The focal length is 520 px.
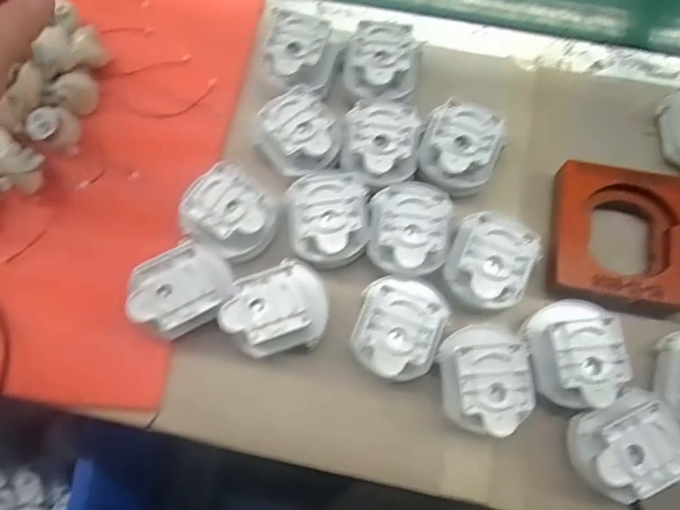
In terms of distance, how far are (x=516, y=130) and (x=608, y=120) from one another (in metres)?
0.07

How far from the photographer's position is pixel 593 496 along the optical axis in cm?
35.1

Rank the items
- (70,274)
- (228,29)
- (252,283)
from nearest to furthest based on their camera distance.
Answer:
(252,283), (70,274), (228,29)

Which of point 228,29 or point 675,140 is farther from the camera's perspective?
point 228,29

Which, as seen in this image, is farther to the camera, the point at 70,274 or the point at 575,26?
the point at 575,26

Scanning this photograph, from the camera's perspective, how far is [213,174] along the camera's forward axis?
1.226 ft

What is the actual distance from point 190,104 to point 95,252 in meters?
0.14

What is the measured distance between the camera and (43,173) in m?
0.41

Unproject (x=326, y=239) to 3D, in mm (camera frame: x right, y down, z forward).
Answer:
(-9, -11, 359)

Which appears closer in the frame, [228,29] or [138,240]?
[138,240]

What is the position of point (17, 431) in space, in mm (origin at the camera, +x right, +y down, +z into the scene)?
(-457, 250, 741)

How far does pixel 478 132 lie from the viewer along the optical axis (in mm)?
377

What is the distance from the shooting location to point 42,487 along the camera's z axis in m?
0.74

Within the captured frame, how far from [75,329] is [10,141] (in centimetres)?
15.5

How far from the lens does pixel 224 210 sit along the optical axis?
36.4 centimetres

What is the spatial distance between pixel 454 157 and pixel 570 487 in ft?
0.79

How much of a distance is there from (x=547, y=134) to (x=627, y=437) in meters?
0.24

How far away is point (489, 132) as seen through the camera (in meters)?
0.38

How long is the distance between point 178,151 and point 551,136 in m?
0.30

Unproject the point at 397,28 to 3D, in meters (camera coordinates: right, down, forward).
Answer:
(0.044, -0.173, 0.401)

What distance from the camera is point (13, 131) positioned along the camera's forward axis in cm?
40.4

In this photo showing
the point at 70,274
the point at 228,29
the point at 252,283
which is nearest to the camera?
the point at 252,283

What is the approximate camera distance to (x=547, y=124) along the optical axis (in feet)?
1.42
